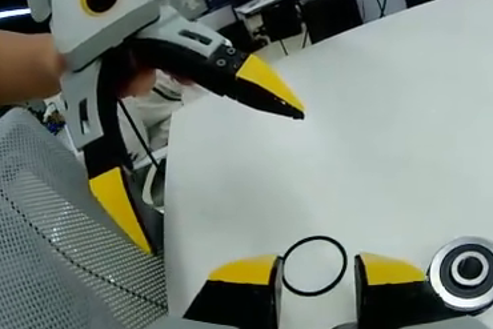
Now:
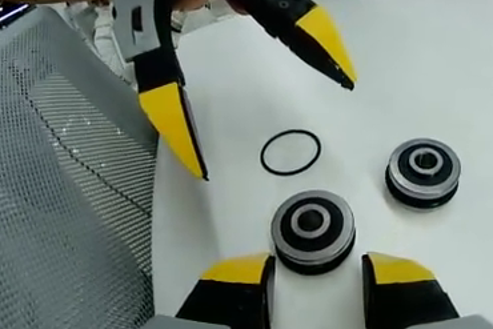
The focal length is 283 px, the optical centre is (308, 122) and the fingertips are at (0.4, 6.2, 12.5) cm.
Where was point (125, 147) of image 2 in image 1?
[120, 245]
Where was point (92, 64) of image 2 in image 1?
[69, 163]
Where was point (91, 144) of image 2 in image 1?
[88, 247]
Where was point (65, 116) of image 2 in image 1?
[57, 223]
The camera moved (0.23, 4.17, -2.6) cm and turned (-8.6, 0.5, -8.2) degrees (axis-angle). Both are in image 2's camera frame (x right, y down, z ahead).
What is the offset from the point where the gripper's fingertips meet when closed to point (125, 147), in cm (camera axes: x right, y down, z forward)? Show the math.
Match in image 1: (120, 245)
Lens distortion: too large to triangulate
Estimated depth ≈ 23.0 cm
Right of the camera ≈ -17.5 cm
Down from the camera ≈ 2.3 cm
From the fingertips = (right, down, depth) - fingertips = (-17.5, 2.3, 23.0) - (0.4, 6.2, 12.5) = (-17.9, -3.9, 10.5) cm
Between the fingers? no
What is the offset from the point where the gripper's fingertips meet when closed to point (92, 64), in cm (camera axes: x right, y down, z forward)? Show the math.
Match in image 1: (69, 163)
Lens distortion: too large to triangulate
Estimated depth ≈ 21.8 cm
Right of the camera ≈ -21.6 cm
Down from the camera ≈ -5.9 cm
From the fingertips = (right, down, depth) - fingertips = (-21.6, -5.9, 21.8) - (0.4, 6.2, 12.5) = (-22.0, -12.1, 9.3) cm
Between the fingers? no
